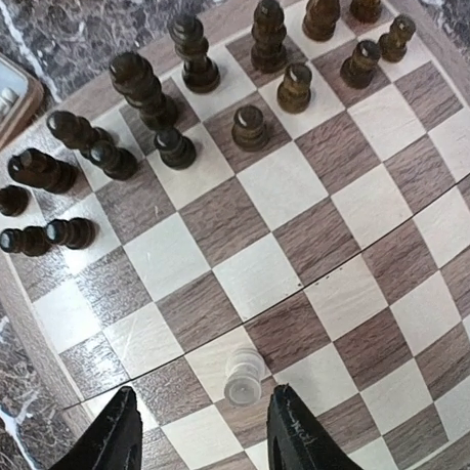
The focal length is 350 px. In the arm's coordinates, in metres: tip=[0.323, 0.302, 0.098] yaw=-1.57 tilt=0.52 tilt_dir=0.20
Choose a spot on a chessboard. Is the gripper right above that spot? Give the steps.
Chessboard: pixel (361, 249)
Spot straight below the gripper: (219, 349)
Offset right in the image ≈ 0.064 m
Offset up in the image ≈ 0.043 m
Image right, in the arm's axes = (cos(yaw), sin(yaw)) = (cos(-1.57), sin(-1.57)) = (0.001, -1.000)
Image up, in the arm's axes = (-sin(yaw), cos(yaw)) = (1.000, 0.001)
Move = offset right × image right + offset up × image up = 0.064 × (0.001, -1.000) + 0.043 × (1.000, 0.001) = (0.043, -0.064) m
New position = tip + move = (0.323, 0.302) + (0.043, -0.064) = (0.366, 0.238) m
Distance to move = √(0.043² + (-0.064)²) = 0.077 m
Lined up (within 0.02 m)? 0.077 ≥ 0.02, so no
